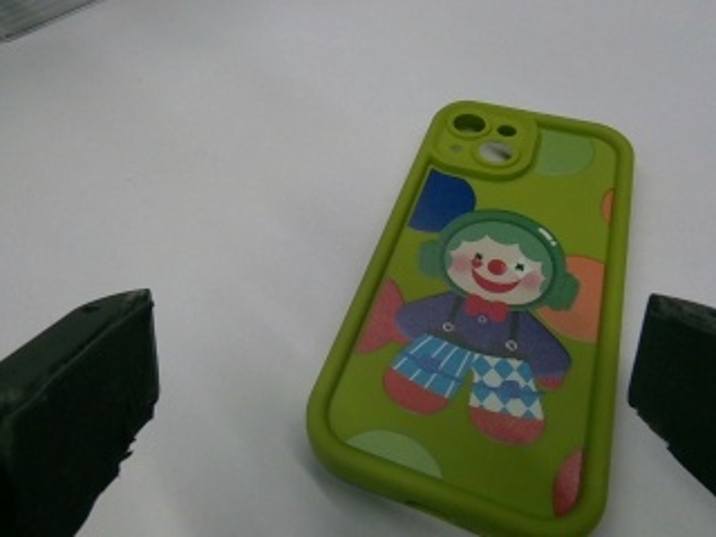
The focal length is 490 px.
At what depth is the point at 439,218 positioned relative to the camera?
0.544ft

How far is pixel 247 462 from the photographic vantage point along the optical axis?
0.13 meters

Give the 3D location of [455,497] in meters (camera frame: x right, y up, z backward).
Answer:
(0.023, -0.053, -0.113)

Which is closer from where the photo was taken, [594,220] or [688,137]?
[594,220]

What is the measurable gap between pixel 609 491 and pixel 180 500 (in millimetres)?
111

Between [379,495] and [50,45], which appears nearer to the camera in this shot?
[379,495]

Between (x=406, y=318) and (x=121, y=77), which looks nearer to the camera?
(x=406, y=318)

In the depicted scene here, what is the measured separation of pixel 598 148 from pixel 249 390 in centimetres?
15.1

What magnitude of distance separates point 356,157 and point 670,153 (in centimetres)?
12.3

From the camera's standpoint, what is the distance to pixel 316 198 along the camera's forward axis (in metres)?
0.19

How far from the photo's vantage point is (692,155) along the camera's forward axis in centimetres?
19.1

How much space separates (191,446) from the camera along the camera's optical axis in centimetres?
13.6

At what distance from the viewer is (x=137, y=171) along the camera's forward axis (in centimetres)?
20.5

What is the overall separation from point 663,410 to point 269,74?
22.0 cm

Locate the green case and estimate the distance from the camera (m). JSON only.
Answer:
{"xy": [479, 321], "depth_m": 0.142}

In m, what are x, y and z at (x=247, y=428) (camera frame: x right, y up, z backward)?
(-0.032, -0.046, -0.138)

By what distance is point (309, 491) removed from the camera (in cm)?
12.7

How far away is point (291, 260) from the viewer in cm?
17.2
